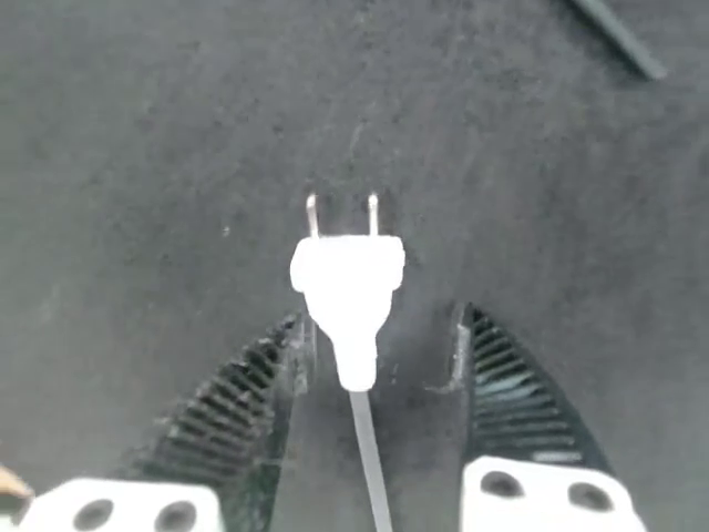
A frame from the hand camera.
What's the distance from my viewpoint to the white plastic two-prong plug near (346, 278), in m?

Maybe 0.109 m.

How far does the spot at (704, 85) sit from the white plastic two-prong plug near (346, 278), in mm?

I get 81 mm.

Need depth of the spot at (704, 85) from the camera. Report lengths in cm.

Estimated at 9.9 cm.

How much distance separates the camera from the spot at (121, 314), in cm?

The depth is 13.1 cm.

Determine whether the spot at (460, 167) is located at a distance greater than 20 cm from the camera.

nope

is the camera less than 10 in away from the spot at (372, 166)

yep

